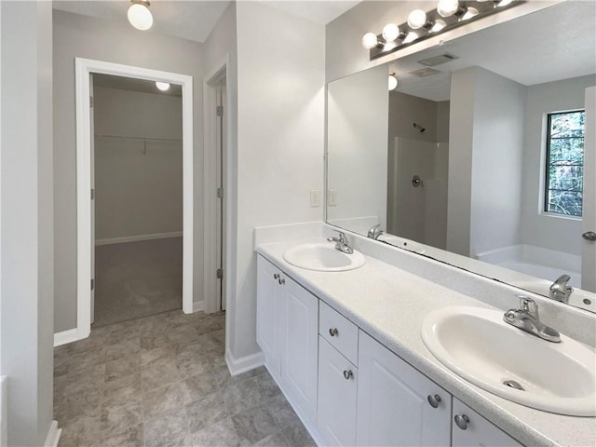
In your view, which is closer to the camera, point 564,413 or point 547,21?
point 564,413

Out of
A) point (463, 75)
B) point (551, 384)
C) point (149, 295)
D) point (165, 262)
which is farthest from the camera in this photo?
point (165, 262)

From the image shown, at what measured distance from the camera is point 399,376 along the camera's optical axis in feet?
3.14

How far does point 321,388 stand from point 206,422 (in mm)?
738

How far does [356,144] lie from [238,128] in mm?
771

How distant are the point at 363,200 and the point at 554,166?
40.5 inches

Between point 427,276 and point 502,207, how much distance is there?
1.46 ft

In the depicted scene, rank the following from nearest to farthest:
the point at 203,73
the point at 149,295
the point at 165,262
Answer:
the point at 203,73 → the point at 149,295 → the point at 165,262

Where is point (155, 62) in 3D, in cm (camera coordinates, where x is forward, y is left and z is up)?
(252, 118, 133)

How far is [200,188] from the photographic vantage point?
280cm

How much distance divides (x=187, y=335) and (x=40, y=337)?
1273 mm

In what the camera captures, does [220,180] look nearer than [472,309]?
No

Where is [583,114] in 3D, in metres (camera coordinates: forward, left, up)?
(1.01, -0.95, 0.36)

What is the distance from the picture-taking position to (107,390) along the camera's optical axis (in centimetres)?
188

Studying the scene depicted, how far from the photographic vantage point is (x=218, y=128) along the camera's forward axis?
2.76 meters

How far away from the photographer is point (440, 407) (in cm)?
83

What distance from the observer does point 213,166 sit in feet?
9.10

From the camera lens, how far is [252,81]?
6.28 ft

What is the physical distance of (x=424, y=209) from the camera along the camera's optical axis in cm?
159

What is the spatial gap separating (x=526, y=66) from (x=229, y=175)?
1627mm

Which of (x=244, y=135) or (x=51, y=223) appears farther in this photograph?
(x=244, y=135)

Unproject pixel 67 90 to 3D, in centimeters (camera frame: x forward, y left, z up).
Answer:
(226, 170, 98)

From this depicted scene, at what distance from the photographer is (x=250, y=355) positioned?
2111mm
